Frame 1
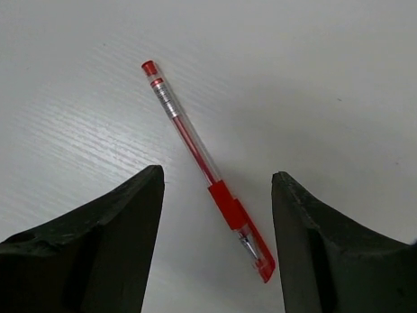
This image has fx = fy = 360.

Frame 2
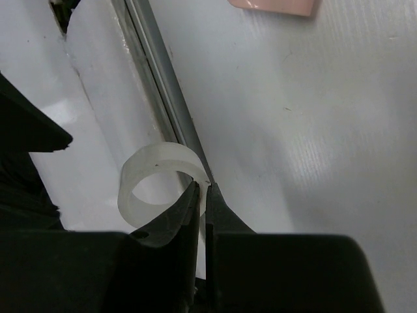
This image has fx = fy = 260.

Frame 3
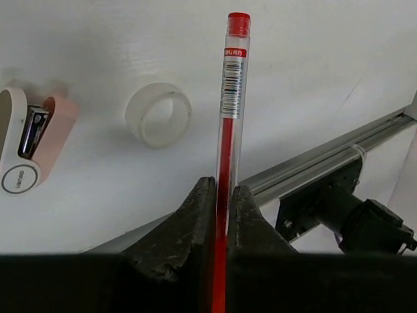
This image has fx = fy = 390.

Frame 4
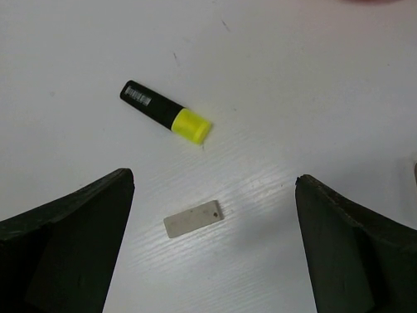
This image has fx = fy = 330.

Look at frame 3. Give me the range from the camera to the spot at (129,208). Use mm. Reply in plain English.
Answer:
Looks like 363 mm.
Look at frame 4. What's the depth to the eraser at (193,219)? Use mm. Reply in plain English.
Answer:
I'd say 316 mm.
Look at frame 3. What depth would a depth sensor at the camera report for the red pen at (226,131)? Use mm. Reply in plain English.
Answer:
About 137 mm.
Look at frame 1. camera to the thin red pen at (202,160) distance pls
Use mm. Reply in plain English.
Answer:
That's 219 mm.
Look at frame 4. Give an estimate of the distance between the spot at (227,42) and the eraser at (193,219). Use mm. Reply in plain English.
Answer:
~187 mm
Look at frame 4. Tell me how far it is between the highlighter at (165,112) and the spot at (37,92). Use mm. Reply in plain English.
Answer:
~171 mm
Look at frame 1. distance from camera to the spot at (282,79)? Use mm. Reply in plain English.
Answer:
219 mm or so.
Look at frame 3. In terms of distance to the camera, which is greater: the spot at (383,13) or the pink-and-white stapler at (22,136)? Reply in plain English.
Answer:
I think the spot at (383,13).
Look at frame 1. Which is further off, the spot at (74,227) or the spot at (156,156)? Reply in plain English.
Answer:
My answer is the spot at (156,156).
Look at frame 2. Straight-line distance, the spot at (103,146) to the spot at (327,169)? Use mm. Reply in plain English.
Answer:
It comes to 351 mm.
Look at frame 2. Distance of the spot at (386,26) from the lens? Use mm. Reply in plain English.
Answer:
Somewhere near 156 mm.
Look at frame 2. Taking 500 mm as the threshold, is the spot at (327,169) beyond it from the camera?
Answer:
No
